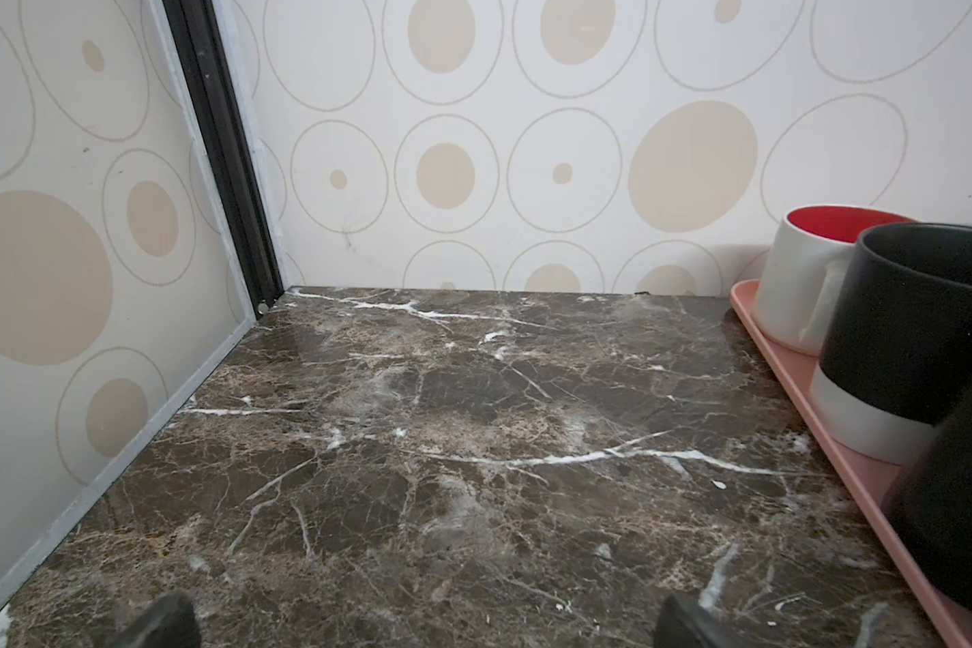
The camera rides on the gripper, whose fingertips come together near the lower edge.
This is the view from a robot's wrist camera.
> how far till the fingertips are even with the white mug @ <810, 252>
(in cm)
23.4 cm.
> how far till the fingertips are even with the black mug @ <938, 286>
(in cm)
13.3 cm.
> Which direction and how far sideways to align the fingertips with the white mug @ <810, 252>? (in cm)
Right: 25.8 cm.
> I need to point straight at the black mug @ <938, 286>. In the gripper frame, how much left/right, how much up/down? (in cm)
Right: 23.3 cm; up: 2.3 cm.
